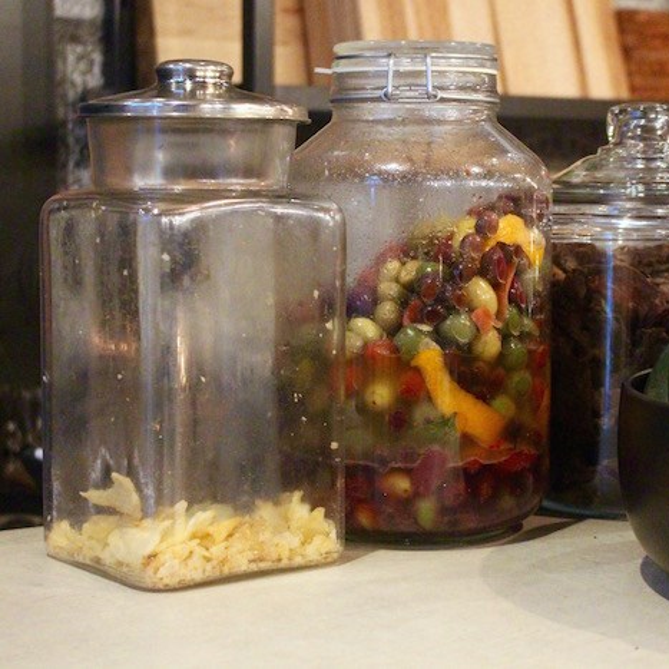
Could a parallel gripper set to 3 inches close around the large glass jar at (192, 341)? No.
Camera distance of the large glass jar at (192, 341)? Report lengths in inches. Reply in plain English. Around 44.0 inches.
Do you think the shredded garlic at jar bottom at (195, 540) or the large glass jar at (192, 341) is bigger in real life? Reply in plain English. The large glass jar is physically larger.
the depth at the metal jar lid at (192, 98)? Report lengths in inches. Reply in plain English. About 44.5 inches.
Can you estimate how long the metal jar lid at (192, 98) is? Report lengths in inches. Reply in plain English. 4.4 inches.
